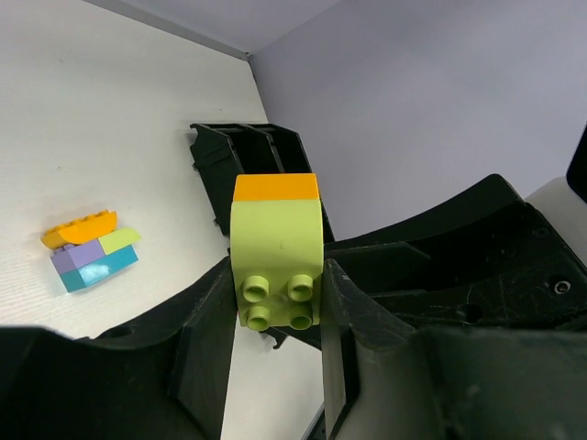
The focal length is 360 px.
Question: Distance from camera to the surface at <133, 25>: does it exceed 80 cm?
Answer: No.

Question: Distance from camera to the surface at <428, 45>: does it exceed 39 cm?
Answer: Yes.

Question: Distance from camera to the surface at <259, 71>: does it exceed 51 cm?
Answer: Yes.

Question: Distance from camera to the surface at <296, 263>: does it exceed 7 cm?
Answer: Yes.

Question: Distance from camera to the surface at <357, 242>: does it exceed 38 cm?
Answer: No.

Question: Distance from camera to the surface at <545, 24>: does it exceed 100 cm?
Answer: No.

